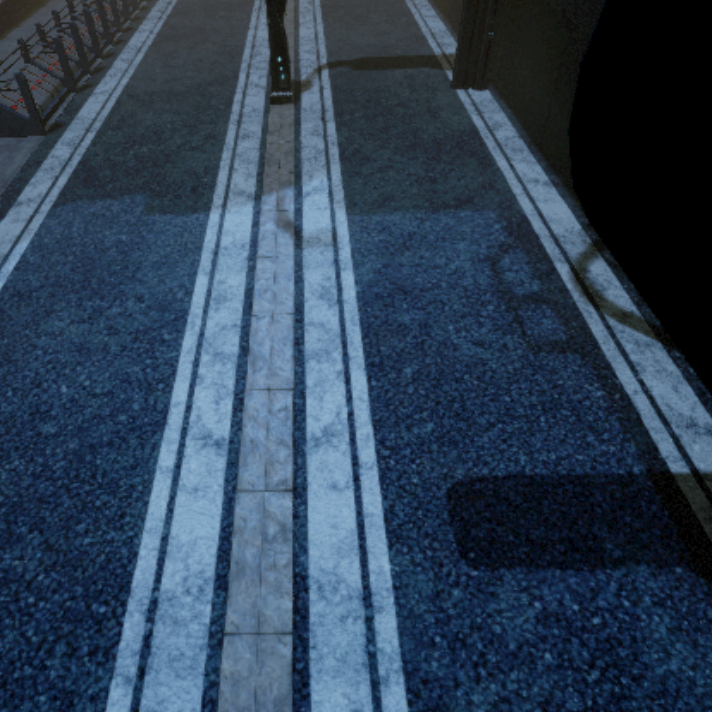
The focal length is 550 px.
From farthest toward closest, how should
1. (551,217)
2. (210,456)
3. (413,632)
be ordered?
(551,217), (210,456), (413,632)

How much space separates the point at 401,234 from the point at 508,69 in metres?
5.76

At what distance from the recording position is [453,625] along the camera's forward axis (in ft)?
15.6

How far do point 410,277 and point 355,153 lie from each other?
375cm

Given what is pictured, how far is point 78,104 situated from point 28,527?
10603mm

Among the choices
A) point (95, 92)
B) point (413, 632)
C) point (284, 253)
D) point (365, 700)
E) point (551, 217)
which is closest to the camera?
point (365, 700)

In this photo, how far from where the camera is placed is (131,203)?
886 cm

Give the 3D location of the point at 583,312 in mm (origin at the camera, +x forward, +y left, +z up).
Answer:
(7344, -2846, 599)

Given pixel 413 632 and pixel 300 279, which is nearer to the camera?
pixel 413 632

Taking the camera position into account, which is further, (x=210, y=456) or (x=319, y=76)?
(x=319, y=76)

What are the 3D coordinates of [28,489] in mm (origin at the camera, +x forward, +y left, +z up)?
(5284, 3275, -1319)

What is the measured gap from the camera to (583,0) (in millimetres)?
7960

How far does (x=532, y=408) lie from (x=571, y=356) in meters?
1.00

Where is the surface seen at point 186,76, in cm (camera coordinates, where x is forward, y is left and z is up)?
(1290, 427, 707)

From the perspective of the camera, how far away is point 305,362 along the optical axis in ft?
21.7

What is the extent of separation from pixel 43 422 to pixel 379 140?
7913mm

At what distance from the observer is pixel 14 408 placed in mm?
5922

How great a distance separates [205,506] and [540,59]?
376 inches

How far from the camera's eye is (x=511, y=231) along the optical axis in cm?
854

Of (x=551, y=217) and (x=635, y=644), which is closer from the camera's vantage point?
(x=635, y=644)

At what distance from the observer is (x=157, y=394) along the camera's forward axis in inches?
242

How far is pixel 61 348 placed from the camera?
6.57 metres

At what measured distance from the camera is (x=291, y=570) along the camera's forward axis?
4.92 meters
